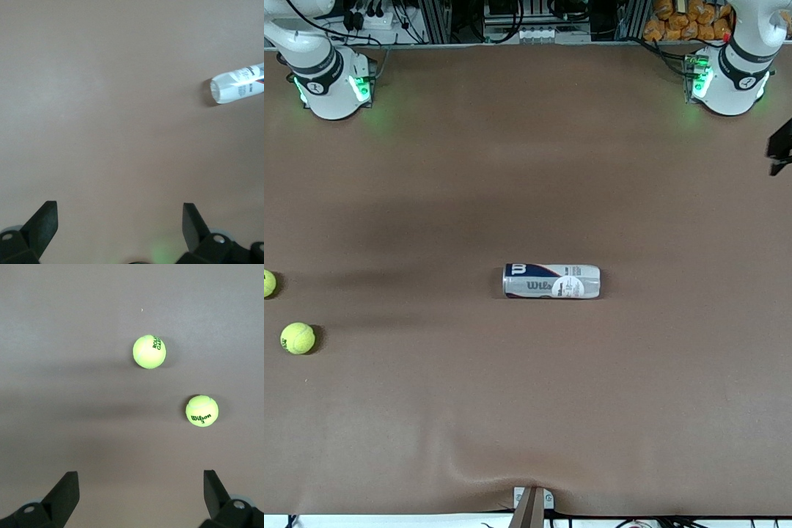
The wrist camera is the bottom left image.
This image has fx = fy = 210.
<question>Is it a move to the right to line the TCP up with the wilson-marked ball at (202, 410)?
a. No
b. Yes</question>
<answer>b. Yes</answer>
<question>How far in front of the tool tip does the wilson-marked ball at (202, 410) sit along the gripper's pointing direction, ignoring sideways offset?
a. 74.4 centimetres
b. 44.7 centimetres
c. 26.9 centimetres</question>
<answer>c. 26.9 centimetres</answer>
